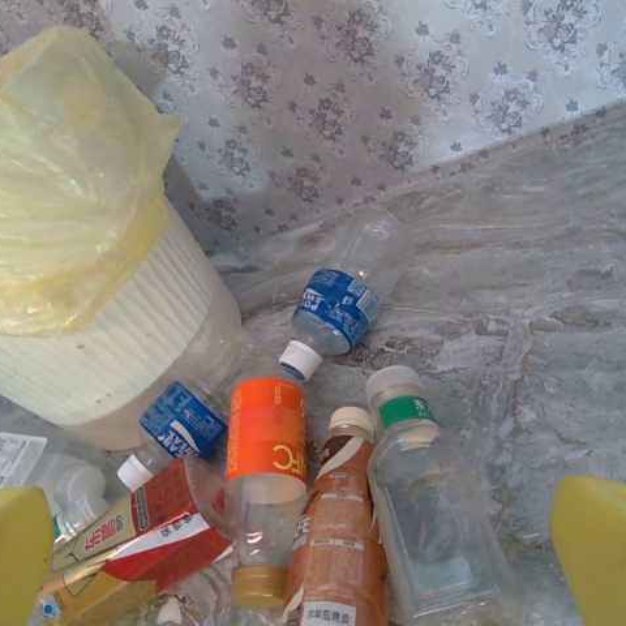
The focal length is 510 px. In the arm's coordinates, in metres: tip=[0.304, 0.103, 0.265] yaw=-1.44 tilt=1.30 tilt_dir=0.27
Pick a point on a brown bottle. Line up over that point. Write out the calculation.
Brown bottle: pixel (335, 541)
Going straight down, the gripper lands: below the picture
Error right in the picture ≈ -0.070 m
Error up in the picture ≈ 0.080 m
Picture right, in the arm's axes = (cos(yaw), sin(yaw)) = (cos(-1.44), sin(-1.44)) = (0.130, -0.991)
Picture up, in the arm's axes = (-sin(yaw), cos(yaw)) = (0.991, 0.130)
Move = error right * picture right + error up * picture up = -0.070 * (0.130, -0.991) + 0.080 * (0.991, 0.130) = (0.070, 0.080) m
Goal = tip + move = (0.304, 0.103) + (0.070, 0.080) = (0.374, 0.183) m
Length of the move = sqrt(0.070^2 + 0.080^2) = 0.106 m
Lined up already (within 0.02 m)? 0.106 >= 0.02, so no
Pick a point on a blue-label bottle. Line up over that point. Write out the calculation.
Blue-label bottle: pixel (333, 307)
Going straight down, the gripper lands: below the picture
Error right in the picture ≈ -0.056 m
Error up in the picture ≈ 0.264 m
Picture right, in the arm's axes = (cos(yaw), sin(yaw)) = (cos(-1.44), sin(-1.44)) = (0.130, -0.991)
Picture up, in the arm's axes = (-sin(yaw), cos(yaw)) = (0.991, 0.130)
Move = error right * picture right + error up * picture up = -0.056 * (0.130, -0.991) + 0.264 * (0.991, 0.130) = (0.254, 0.090) m
Goal = tip + move = (0.304, 0.103) + (0.254, 0.090) = (0.558, 0.193) m
Length of the move = sqrt(0.254^2 + 0.090^2) = 0.269 m
Lined up already (within 0.02 m)? 0.269 >= 0.02, so no
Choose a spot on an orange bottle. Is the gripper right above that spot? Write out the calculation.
Orange bottle: pixel (265, 450)
Going straight down, the gripper lands: below the picture
Error right in the picture ≈ -0.116 m
Error up in the picture ≈ 0.150 m
Picture right, in the arm's axes = (cos(yaw), sin(yaw)) = (cos(-1.44), sin(-1.44)) = (0.130, -0.991)
Picture up, in the arm's axes = (-sin(yaw), cos(yaw)) = (0.991, 0.130)
Move = error right * picture right + error up * picture up = -0.116 * (0.130, -0.991) + 0.150 * (0.991, 0.130) = (0.134, 0.134) m
Goal = tip + move = (0.304, 0.103) + (0.134, 0.134) = (0.438, 0.237) m
Length of the move = sqrt(0.134^2 + 0.134^2) = 0.190 m
Lined up (within 0.02 m)? 0.190 >= 0.02, so no
